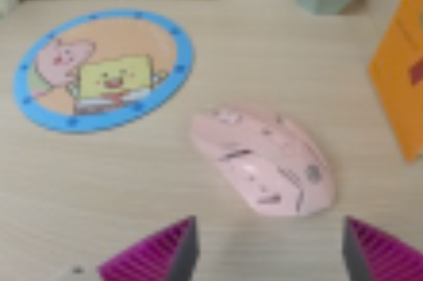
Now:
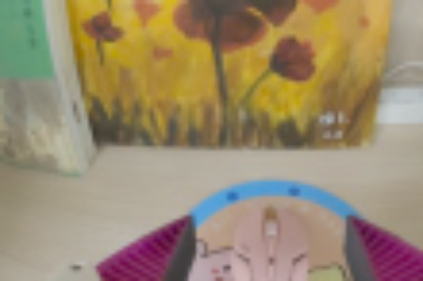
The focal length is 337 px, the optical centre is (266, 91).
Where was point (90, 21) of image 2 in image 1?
out of view
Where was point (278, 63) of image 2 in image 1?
out of view
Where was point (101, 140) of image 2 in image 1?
out of view
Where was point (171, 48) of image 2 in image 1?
out of view
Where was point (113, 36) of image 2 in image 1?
out of view
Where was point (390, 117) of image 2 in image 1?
out of view
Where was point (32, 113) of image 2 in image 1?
out of view
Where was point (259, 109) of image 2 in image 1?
out of view
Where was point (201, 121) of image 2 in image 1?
out of view
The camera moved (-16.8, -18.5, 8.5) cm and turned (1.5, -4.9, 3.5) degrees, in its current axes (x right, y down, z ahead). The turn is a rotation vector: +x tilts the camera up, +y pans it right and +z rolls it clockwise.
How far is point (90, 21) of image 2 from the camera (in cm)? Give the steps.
Match in image 1: out of view, so can't triangulate
Depth: about 31.2 cm
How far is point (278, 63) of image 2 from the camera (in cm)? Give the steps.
Match in image 1: out of view, so can't triangulate
Depth: about 33.3 cm
